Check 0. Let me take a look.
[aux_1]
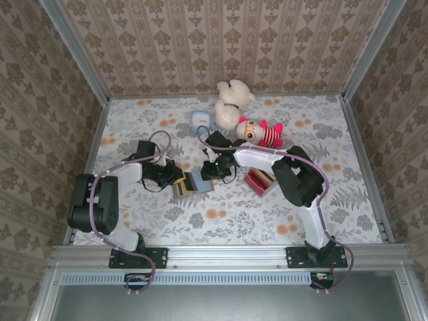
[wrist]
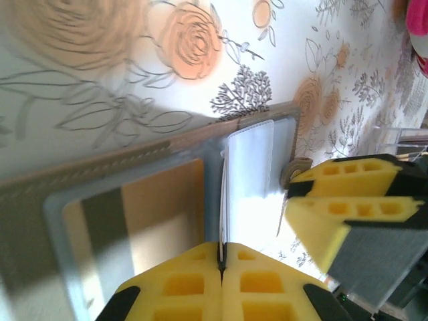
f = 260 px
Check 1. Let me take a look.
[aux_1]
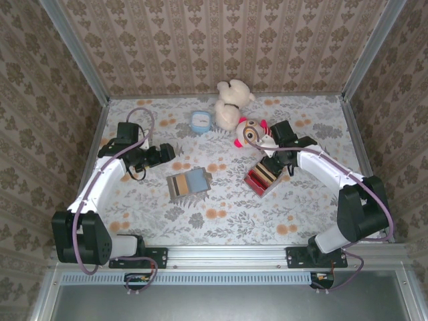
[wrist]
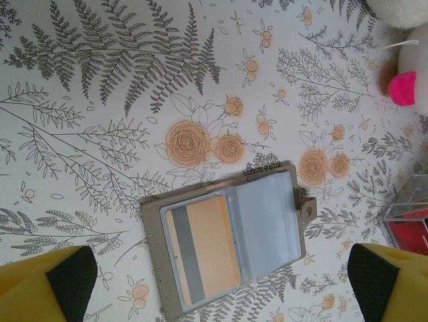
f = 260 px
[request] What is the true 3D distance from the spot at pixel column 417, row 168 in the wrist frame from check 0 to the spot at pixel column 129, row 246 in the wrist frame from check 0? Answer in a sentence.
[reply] The distance separating the spot at pixel column 417, row 168 in the wrist frame from check 0 and the spot at pixel column 129, row 246 in the wrist frame from check 0 is roughly 6.5 inches.
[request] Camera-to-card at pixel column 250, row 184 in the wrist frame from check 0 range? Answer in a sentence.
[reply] The card at pixel column 250, row 184 in the wrist frame from check 0 lies at roughly 6.0 inches from the camera.
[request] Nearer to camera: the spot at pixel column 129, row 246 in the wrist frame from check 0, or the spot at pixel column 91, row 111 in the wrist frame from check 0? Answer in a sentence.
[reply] Between the spot at pixel column 129, row 246 in the wrist frame from check 0 and the spot at pixel column 91, row 111 in the wrist frame from check 0, the one closer to the camera is the spot at pixel column 91, row 111 in the wrist frame from check 0.
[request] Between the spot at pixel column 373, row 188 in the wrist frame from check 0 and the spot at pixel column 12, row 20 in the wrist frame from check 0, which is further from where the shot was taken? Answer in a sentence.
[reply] Measured from the camera, the farther of the spot at pixel column 12, row 20 in the wrist frame from check 0 and the spot at pixel column 373, row 188 in the wrist frame from check 0 is the spot at pixel column 373, row 188 in the wrist frame from check 0.
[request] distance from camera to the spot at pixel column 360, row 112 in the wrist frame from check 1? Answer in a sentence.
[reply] The range from the camera to the spot at pixel column 360, row 112 in the wrist frame from check 1 is 12.5 inches.
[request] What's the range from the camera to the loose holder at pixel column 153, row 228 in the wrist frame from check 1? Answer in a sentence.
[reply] The distance between the lens and the loose holder at pixel column 153, row 228 in the wrist frame from check 1 is 8.3 inches.
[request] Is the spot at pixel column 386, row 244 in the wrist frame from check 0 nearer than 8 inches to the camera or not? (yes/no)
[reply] yes
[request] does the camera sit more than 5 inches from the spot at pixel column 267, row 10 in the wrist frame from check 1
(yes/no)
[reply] yes
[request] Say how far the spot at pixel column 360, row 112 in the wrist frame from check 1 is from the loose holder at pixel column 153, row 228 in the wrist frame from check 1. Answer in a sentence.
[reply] The spot at pixel column 360, row 112 in the wrist frame from check 1 and the loose holder at pixel column 153, row 228 in the wrist frame from check 1 sit about 10.9 inches from each other.
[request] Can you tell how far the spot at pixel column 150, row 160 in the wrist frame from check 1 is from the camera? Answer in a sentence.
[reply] From the lens, the spot at pixel column 150, row 160 in the wrist frame from check 1 is about 8.4 inches away.
